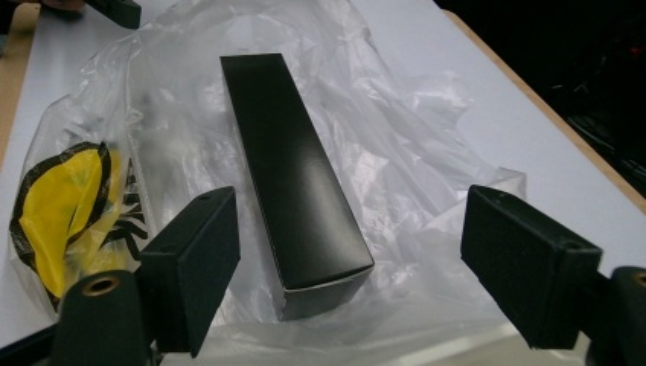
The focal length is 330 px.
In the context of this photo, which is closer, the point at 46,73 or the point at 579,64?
the point at 46,73

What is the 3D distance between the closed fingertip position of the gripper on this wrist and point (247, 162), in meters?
0.096

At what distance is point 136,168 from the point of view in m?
0.183

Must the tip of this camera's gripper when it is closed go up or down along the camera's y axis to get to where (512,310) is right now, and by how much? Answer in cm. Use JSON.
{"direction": "down", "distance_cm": 2.4}

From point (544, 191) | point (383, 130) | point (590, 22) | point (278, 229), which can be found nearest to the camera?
point (278, 229)

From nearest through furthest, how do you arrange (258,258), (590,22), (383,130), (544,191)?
(258,258) < (383,130) < (544,191) < (590,22)

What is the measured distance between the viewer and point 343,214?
17.9 cm

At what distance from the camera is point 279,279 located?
0.154 m

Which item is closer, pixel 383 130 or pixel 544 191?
pixel 383 130

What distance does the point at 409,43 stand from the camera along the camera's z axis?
0.422m

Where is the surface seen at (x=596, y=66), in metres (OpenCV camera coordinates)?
(1.240, -0.527, 1.488)

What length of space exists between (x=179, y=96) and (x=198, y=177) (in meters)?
0.068

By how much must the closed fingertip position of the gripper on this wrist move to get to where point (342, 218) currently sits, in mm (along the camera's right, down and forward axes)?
(2, 13, 65)

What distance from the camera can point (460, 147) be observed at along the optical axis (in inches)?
9.82

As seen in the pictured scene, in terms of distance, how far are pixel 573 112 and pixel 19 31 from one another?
80.73 inches

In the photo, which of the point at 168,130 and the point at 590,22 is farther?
the point at 590,22

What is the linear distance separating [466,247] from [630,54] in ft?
6.290

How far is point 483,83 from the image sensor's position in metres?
0.393

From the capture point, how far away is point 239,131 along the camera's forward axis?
0.669 ft

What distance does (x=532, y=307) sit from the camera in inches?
2.84

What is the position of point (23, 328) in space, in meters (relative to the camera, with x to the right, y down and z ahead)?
(-0.153, 0.075, 0.169)

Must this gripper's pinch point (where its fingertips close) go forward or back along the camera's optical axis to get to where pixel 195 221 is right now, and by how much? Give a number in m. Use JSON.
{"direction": "back", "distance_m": 0.035}

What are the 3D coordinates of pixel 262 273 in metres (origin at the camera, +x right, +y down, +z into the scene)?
(-0.036, 0.055, 0.199)

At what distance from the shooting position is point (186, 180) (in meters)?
0.221

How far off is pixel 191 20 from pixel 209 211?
0.850 ft

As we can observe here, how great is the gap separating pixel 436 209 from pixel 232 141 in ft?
0.526

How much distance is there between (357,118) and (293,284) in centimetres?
16.5
